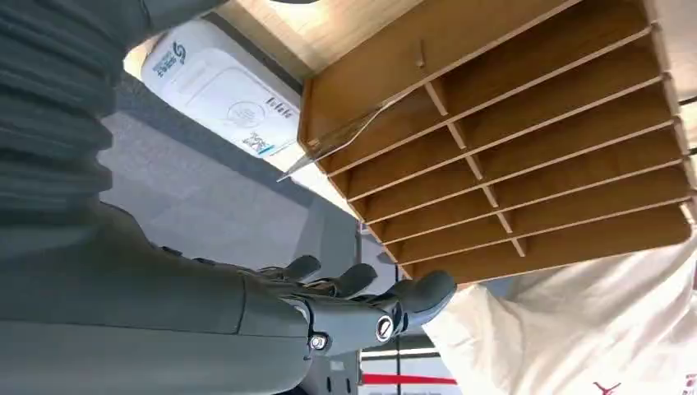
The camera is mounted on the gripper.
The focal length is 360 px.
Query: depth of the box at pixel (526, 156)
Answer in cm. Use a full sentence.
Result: In camera coordinates, the box at pixel (526, 156) has a depth of 20.6cm.
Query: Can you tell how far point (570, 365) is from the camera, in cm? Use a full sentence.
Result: Point (570, 365) lies at roughly 60.6cm from the camera.
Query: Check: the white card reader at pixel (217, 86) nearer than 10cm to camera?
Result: No.
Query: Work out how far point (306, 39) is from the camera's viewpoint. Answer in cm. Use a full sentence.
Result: Point (306, 39) lies at roughly 24.3cm from the camera.
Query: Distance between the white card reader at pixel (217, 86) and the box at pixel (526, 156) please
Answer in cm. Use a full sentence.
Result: Measured in 3D, the distance from the white card reader at pixel (217, 86) to the box at pixel (526, 156) is 21.2cm.
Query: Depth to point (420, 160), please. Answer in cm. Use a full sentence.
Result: Measured from the camera, point (420, 160) is 22.6cm away.
